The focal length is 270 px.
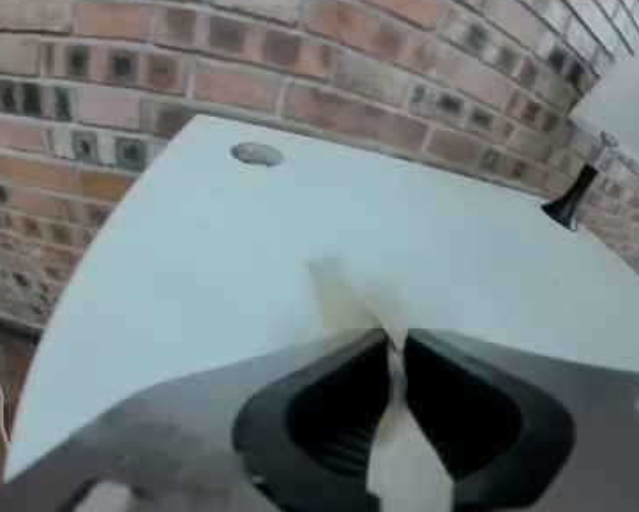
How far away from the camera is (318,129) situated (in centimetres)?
36.4

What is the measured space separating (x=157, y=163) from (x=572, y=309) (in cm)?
43.6

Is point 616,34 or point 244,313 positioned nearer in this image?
point 244,313

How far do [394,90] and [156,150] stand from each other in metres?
0.36

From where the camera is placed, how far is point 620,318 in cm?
20.7

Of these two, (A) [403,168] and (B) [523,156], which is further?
(B) [523,156]

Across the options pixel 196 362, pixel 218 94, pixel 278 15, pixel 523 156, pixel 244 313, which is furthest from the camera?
pixel 523 156

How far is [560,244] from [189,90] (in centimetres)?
60.1

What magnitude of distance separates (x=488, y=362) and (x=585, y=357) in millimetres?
204

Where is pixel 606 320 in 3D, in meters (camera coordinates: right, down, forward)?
(0.317, 0.097, 0.202)

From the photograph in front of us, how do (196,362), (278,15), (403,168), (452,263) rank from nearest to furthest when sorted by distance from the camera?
(196,362) → (452,263) → (278,15) → (403,168)

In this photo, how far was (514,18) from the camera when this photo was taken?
0.767ft

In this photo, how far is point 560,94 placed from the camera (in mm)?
321

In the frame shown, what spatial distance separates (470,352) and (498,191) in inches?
18.80

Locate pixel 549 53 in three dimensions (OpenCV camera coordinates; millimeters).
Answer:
(394, -348, 267)

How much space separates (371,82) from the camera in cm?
31.7

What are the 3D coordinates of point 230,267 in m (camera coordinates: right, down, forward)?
(-0.055, 0.008, 0.172)

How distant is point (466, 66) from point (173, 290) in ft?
1.48

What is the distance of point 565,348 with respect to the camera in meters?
0.17

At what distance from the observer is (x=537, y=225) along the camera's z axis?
14.04 inches

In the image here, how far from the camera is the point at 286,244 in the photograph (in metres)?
0.20

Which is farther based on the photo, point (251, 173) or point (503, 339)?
point (251, 173)

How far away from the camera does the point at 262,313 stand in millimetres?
155
